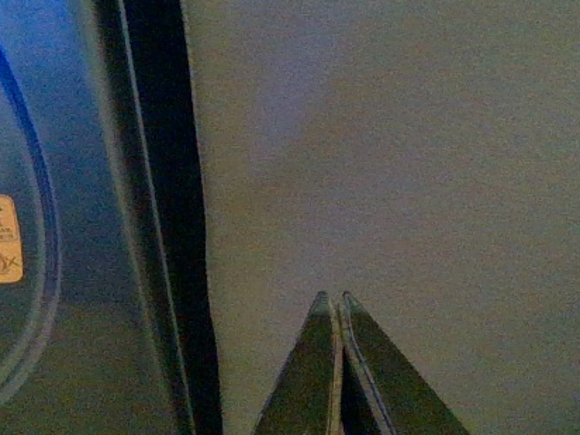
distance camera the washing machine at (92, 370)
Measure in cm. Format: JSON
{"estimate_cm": 36.4}
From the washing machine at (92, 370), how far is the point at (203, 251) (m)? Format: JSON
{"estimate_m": 0.106}
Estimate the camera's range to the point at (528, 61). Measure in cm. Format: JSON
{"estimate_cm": 25.1}
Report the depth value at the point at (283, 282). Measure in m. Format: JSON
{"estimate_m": 0.336}
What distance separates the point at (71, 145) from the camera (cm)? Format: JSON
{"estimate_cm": 27.0}
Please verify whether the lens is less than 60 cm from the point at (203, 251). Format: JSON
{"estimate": true}
